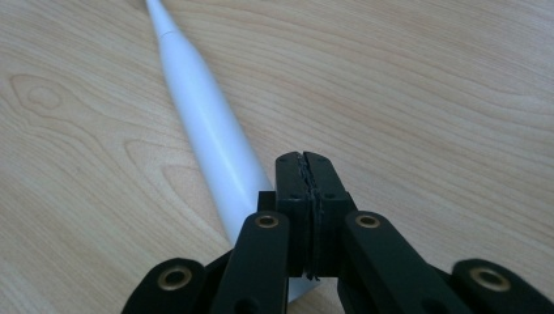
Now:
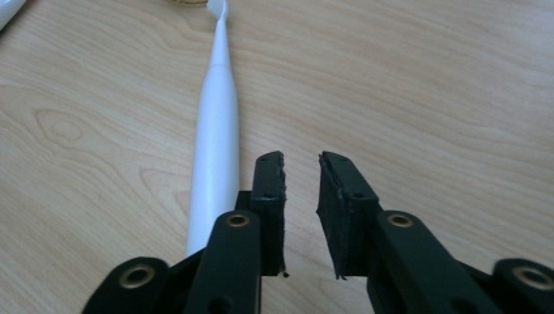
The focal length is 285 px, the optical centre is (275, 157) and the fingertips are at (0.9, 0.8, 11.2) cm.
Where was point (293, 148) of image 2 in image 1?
[298, 118]
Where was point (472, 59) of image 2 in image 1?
[506, 20]
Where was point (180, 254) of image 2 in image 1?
[168, 235]
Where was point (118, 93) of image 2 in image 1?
[102, 57]
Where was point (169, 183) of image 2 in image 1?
[156, 156]
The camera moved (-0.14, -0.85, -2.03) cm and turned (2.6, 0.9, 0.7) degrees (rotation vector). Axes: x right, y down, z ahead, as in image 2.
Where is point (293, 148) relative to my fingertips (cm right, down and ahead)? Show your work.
In image 1: (298, 118)
Lens distortion: small
With the camera's turn undone = (298, 118) rotated by (-2.6, -0.9, -0.7) degrees = (293, 131)
Parallax in y = 131 − 148 = -17 px
Pixels from centre = 131 − 157 = -26 px
Depth = (focal length × move down − pixels from centre × move ahead) / parallax = (285 × (-0.85) − (-26) × (-2.03)) / (-17) = (-242.25 − 52.78) / (-17) = -295.03 / (-17) = 17.4 cm
Right of the camera = (x − centre x) × depth / focal length = (293 − 275) × 17.4 / 285 = 1.1 cm
Down from the camera = (y − centre y) × depth / focal length = (148 − 157) × 17.4 / 285 = -0.5 cm
From the fingertips = (right, down, depth) − fingertips = (1.1, -0.5, 17.4) − (0.9, 0.8, 11.2) = (0.2, -1.3, 6.2) cm
If I closed now, would that point be between the fingertips? no
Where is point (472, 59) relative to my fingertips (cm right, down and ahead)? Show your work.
In image 1: (506, 20)
Lens distortion: small
With the camera's turn undone = (506, 20) rotated by (-2.6, -0.9, -0.7) degrees = (493, 34)
Parallax in y = 34 − 59 = -25 px
Pixels from centre = 34 − 157 = -123 px
Depth = (focal length × move down − pixels from centre × move ahead) / parallax = (285 × (-0.85) − (-123) × (-2.03)) / (-25) = (-242.25 − 249.69) / (-25) = -491.94 / (-25) = 19.7 cm
Right of the camera ≈ 13.8 cm
Down from the camera ≈ -6.9 cm
From the fingertips = (right, down, depth) − fingertips = (13.8, -6.9, 19.7) − (0.9, 0.8, 11.2) = (12.9, -7.7, 8.5) cm
If I closed now, would that point be between the fingertips? no
